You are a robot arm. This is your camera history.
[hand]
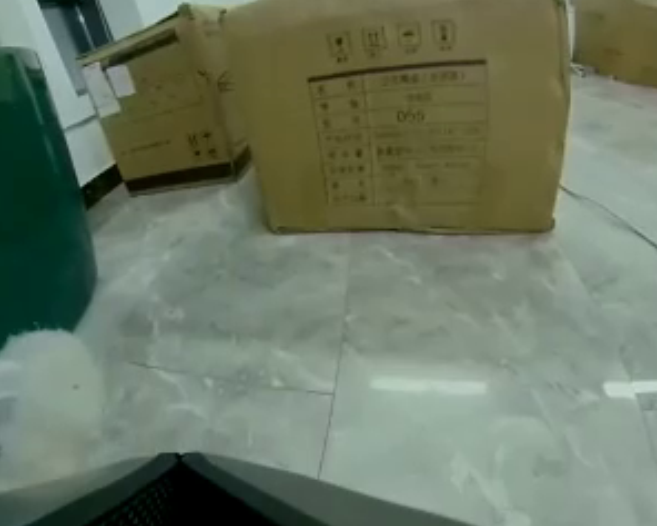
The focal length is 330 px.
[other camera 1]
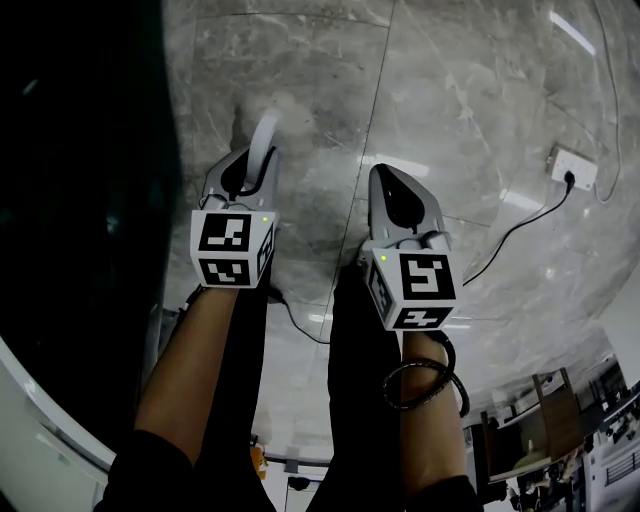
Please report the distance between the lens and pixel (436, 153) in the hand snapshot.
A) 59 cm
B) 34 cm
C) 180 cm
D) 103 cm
A) 59 cm
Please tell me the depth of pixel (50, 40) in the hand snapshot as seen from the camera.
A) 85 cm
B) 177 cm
A) 85 cm
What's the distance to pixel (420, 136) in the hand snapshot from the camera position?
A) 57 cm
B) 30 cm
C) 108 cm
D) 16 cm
A) 57 cm
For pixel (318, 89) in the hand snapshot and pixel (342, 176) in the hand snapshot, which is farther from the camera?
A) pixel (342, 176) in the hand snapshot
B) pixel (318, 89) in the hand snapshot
A) pixel (342, 176) in the hand snapshot
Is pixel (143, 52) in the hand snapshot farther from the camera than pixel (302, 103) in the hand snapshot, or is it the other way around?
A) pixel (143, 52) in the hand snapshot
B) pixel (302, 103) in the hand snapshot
A) pixel (143, 52) in the hand snapshot
